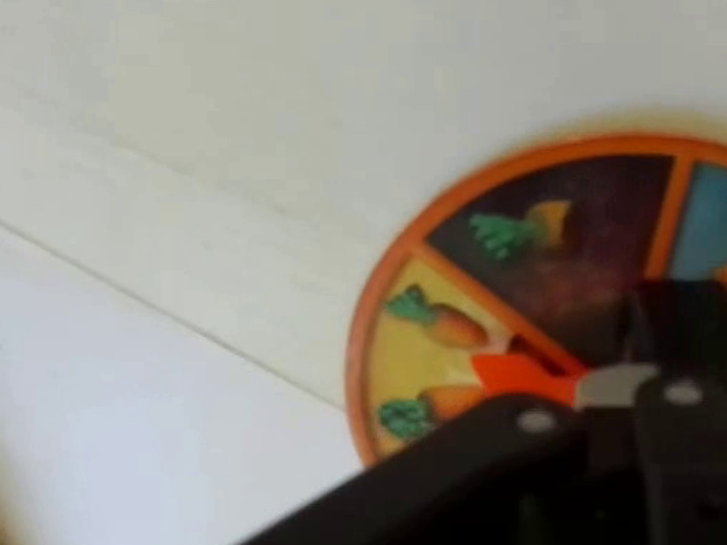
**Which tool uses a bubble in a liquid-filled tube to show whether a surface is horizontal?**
A spirit level

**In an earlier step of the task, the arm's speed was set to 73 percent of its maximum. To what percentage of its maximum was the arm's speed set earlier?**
The arm's speed was set to 73 percent of its maximum.

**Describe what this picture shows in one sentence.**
A dark gripper is over a round, orange-rimmed game spinner with carrot pictures and a red-orange pointer, resting on a pale surface.

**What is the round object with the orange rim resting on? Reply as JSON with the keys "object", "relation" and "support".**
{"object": "round object with orange rim", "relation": "on", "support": "pale flat surface"}

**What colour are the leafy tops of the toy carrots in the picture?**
Green

**Is the spot located at column 585, row 278 less than 13 inches away from where the picture was taken? (yes/no)**
yes

